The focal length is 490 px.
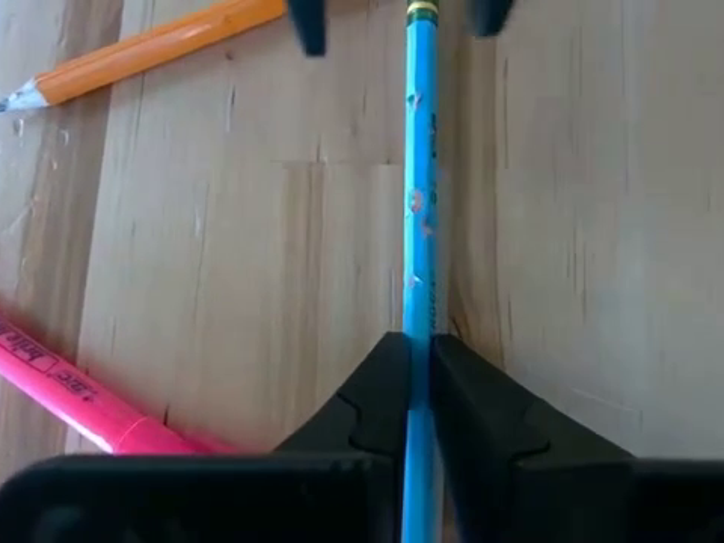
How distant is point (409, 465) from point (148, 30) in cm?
10.7

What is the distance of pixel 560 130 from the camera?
9.6 cm

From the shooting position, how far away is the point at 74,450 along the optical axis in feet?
0.335

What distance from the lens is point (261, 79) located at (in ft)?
0.347

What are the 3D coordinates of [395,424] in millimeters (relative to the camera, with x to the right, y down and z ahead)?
(5, 21, 68)

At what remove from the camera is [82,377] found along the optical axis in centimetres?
10.1

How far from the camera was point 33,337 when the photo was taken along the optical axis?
10.6 centimetres

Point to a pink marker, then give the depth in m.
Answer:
(32, 362), 0.101 m

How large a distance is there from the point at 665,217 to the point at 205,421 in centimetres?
9.9

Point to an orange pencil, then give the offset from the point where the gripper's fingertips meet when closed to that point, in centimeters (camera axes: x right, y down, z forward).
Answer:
[136,56], offset (-6.3, -6.7, -0.2)

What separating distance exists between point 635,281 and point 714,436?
31 millimetres

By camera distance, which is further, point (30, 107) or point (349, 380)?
point (30, 107)

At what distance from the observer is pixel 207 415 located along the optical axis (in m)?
0.098

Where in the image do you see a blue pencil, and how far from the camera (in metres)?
[418,227], 0.095 metres

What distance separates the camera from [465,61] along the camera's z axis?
0.100m

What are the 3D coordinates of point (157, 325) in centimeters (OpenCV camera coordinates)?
(-4.2, 1.1, 10.3)

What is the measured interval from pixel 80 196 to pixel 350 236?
0.060 metres

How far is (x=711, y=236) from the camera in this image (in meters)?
0.090

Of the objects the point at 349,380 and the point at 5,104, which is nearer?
the point at 349,380
